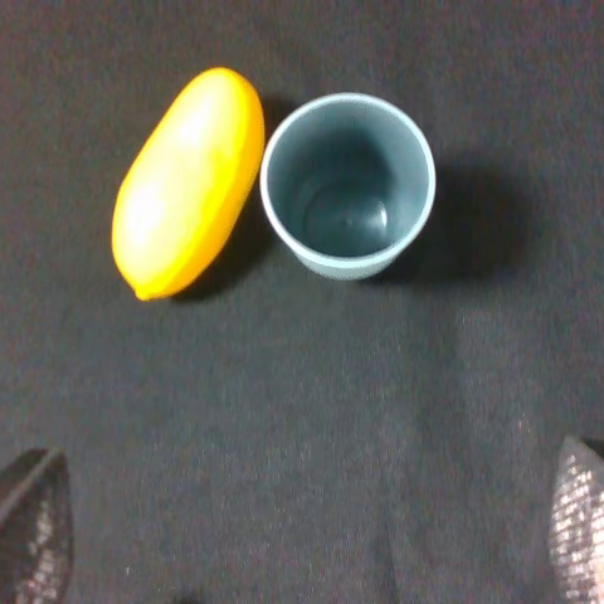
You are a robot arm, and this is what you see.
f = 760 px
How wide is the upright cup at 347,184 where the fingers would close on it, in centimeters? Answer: roughly 7.4 centimeters
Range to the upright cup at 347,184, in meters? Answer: Close to 0.422 meters.
